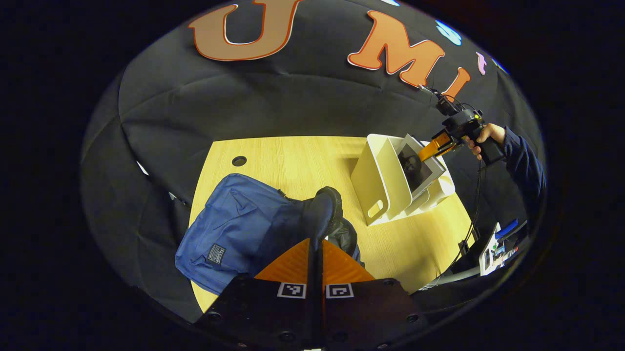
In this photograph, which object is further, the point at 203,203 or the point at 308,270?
the point at 203,203

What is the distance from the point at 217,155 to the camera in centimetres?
56.1

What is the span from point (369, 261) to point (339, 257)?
362 mm

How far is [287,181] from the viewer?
1.733 ft

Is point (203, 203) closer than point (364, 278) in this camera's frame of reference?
No

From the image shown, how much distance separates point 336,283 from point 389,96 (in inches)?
27.51

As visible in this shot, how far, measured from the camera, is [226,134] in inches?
22.28

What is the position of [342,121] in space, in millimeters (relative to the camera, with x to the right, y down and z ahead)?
(132, -281, 635)

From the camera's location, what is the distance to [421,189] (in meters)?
0.37

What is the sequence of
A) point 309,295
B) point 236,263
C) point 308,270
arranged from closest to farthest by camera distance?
point 309,295 → point 308,270 → point 236,263

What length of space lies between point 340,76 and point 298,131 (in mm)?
322

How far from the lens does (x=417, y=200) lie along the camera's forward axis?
431mm

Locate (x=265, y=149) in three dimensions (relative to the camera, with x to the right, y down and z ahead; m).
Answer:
(-0.190, -0.129, 0.611)

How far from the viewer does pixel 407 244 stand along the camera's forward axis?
409 mm

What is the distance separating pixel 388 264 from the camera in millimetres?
362

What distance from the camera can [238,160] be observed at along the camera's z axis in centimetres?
55.9

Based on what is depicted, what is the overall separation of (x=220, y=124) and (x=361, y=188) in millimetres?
592

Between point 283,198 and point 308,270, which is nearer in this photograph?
point 308,270

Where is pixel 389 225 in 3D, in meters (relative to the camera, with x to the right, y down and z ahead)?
(0.258, 0.183, 0.453)

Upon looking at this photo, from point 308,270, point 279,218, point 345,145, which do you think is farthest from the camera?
point 345,145

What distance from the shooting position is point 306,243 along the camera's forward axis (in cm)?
12.9

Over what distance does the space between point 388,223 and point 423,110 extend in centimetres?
58.5

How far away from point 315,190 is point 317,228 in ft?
1.23
